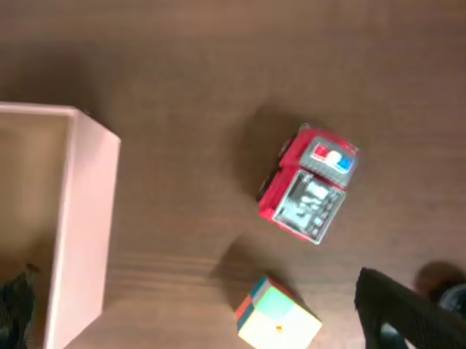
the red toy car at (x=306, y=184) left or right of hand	right
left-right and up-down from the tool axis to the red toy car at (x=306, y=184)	right: 8.8 centimetres, down: 3.5 centimetres
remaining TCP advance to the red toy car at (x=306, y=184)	14.1 centimetres
